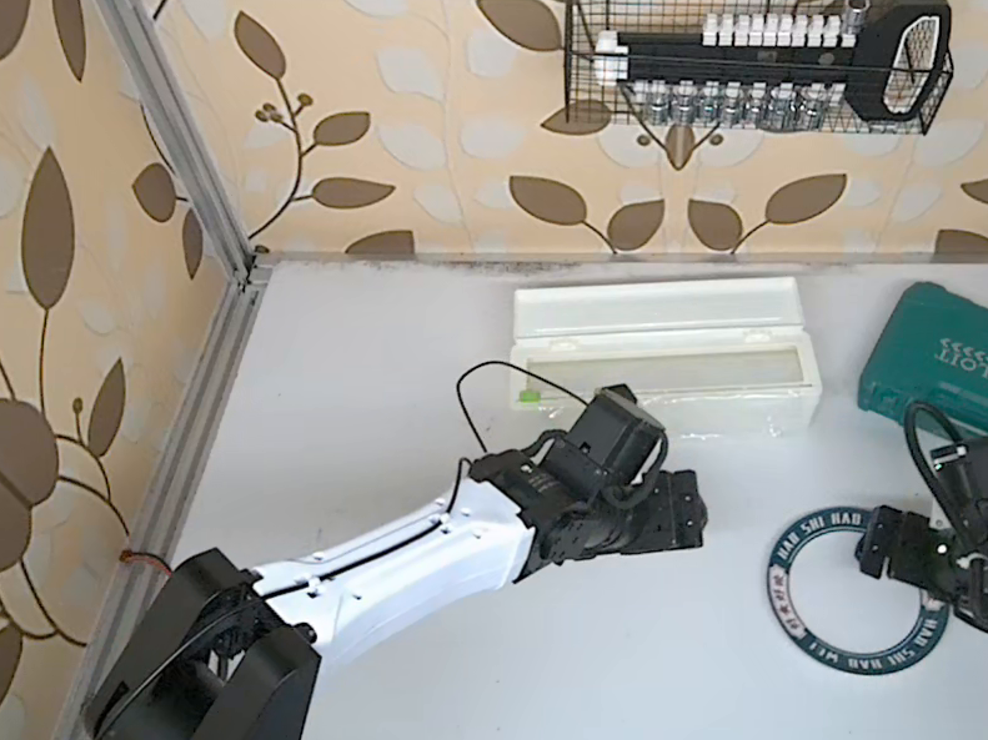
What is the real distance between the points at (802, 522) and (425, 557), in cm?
53.4
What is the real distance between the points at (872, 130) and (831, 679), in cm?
53.6
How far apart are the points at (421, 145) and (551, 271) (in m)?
0.233
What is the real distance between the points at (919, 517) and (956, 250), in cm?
53.6
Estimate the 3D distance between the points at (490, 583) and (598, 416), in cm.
14.9
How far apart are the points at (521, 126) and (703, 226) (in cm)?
28.1
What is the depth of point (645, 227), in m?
1.234
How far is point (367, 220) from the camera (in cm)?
121.3
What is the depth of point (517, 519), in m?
0.594
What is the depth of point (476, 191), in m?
1.188
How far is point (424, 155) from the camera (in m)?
1.138
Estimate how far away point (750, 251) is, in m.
1.265
